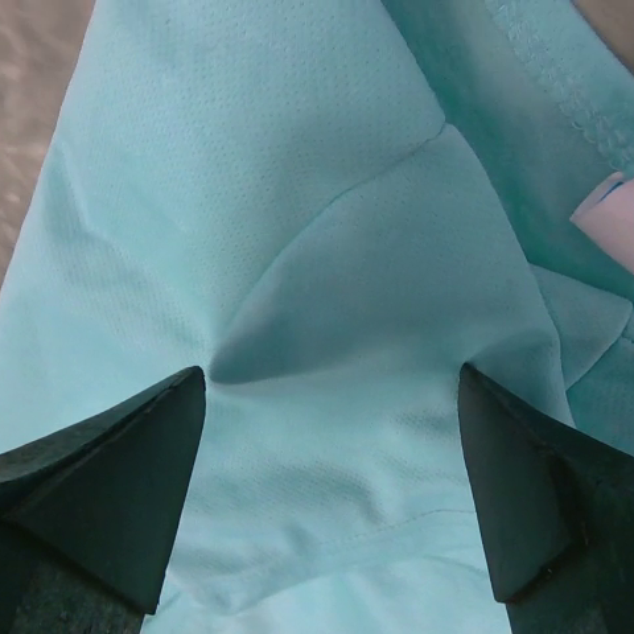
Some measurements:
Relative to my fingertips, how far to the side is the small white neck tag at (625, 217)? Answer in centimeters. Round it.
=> 7 cm right
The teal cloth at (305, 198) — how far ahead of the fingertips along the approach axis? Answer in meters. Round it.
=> 0.02 m
